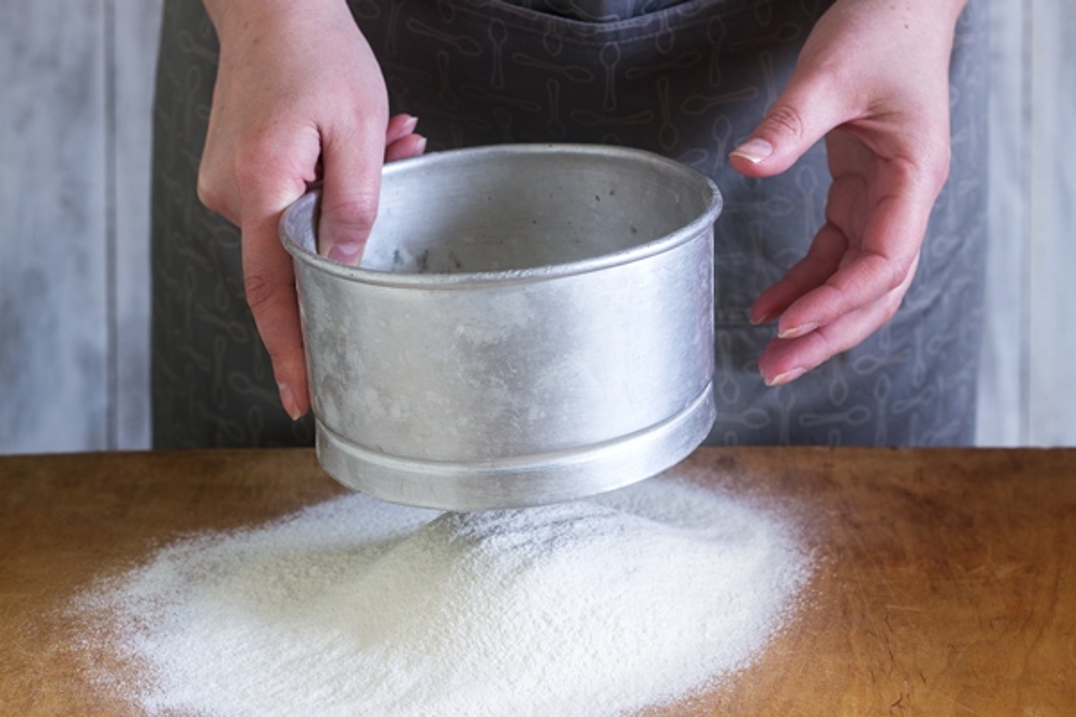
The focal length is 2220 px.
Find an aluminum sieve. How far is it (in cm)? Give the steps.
Position in the image: (515, 325)
Edges: (311, 389), (712, 260)
Size in pixels = √((712 − 311)² + (389 − 260)²) = 421 px
Real size ≈ 15.8 cm
Depth = focal length × real size / size in pixels = 2220 × 15.8 / 421 = 83.3 cm
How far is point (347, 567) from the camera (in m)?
1.008
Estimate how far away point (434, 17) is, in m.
1.121
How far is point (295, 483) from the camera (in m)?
1.102
